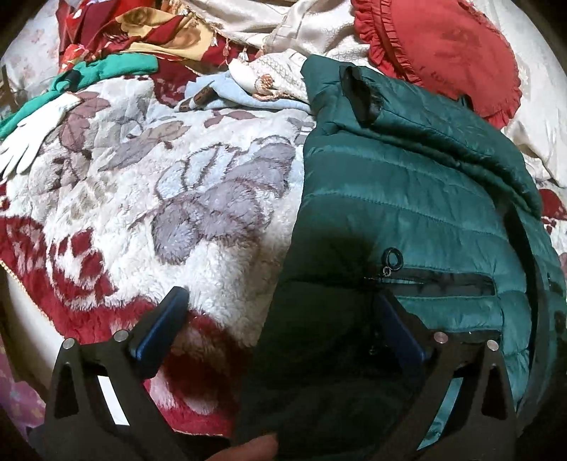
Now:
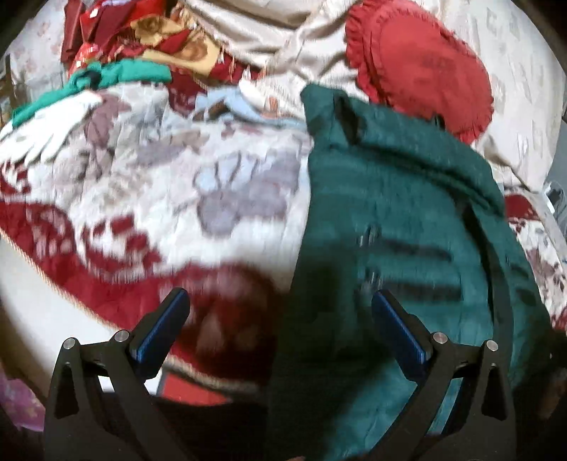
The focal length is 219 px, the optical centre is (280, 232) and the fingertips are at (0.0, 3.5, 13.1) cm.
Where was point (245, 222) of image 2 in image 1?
[205, 240]
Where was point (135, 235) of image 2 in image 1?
[89, 256]
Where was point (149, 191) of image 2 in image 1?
[111, 200]
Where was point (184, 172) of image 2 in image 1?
[150, 173]
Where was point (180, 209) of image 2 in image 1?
[136, 222]
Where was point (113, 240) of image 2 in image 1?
[72, 261]
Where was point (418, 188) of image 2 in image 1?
[452, 185]
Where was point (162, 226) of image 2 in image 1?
[115, 245]
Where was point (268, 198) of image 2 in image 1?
[238, 204]
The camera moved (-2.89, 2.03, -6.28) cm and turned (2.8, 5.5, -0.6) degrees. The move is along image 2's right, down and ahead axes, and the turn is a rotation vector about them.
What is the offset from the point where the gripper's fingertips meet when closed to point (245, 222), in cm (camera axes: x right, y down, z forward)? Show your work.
In image 1: (205, 240)
Lens distortion: small
With the camera's turn undone = (205, 240) rotated by (-2.8, -5.5, 0.6) degrees = (180, 250)
Disparity in x = 180 − 245 = -65 px
Pixels from centre = 180 − 280 = -100 px
Depth = (focal length × move right − pixels from centre × move ahead) / disparity = (219 × (-2.89) − (-100) × (-6.28)) / (-65) = (-632.91 − 628) / (-65) = -1260.91 / (-65) = 19.4 cm
Right of the camera = (x − centre x) × depth / focal length = (245 − 280) × 19.4 / 219 = -3.1 cm
Down from the camera = (y − centre y) × depth / focal length = (222 − 232) × 19.4 / 219 = -0.9 cm
Offset = (right, down, depth) − fingertips = (-3.1, -0.9, 19.4) − (0.0, 3.5, 13.1) = (-3.1, -4.4, 6.3) cm
Between the fingers? no
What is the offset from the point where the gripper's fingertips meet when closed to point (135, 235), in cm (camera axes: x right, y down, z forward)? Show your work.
In image 1: (89, 256)
Lens distortion: too large to triangulate
Depth by eye ≈ 17.6 cm
Right of the camera ≈ -13.9 cm
Down from the camera ≈ 0.3 cm
Offset = (right, down, depth) − fingertips = (-13.9, 0.3, 17.6) − (0.0, 3.5, 13.1) = (-13.9, -3.2, 4.5) cm
Between the fingers? no
